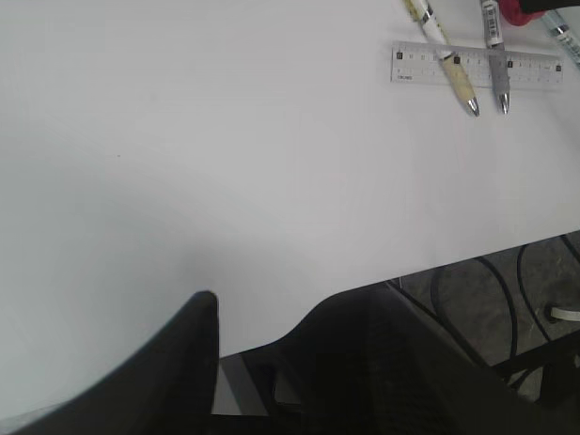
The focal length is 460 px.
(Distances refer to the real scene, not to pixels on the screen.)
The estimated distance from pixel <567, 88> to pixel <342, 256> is 10 inches.
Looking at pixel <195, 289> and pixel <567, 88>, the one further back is pixel <567, 88>.
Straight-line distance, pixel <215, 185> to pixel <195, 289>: 3 inches.
